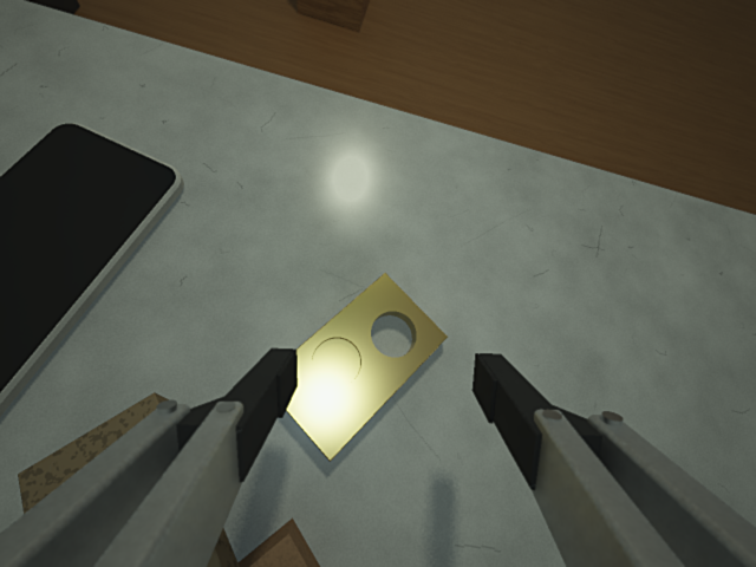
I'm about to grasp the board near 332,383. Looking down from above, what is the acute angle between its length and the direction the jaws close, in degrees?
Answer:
46
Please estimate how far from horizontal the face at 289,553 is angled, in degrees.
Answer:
1
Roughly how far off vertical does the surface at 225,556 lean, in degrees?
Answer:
1
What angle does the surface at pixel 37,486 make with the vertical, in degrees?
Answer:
74
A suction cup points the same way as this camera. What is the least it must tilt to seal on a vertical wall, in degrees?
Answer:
68
